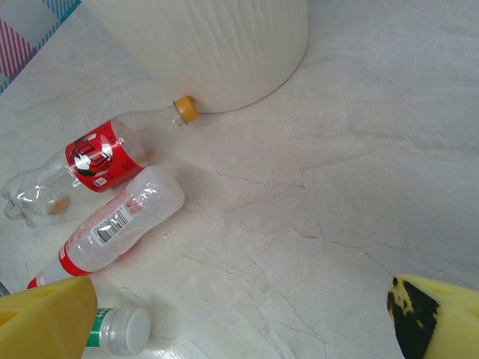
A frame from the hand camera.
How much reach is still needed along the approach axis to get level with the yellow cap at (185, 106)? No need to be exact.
28 centimeters.
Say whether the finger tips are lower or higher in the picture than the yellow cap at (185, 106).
Lower.
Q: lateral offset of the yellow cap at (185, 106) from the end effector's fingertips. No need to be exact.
Left: 6 centimeters.
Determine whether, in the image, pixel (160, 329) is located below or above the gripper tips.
Below.
